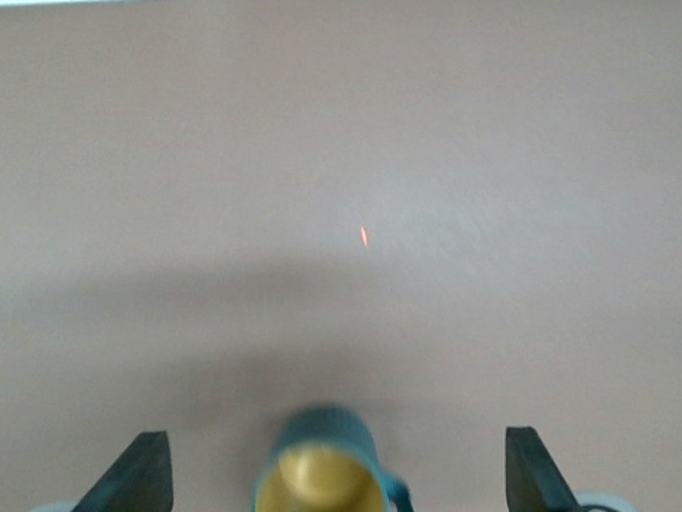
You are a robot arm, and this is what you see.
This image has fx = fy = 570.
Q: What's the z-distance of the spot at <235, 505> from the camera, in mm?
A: That's 442 millimeters.
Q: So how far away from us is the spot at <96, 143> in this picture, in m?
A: 0.446 meters or so.
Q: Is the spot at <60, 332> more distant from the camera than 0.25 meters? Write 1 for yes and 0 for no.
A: 1
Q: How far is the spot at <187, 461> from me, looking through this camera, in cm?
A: That's 44.3 centimeters.
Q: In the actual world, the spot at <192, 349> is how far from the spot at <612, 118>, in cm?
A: Somewhere around 37.4 centimeters.
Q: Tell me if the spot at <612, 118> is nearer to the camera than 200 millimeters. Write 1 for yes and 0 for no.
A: 0
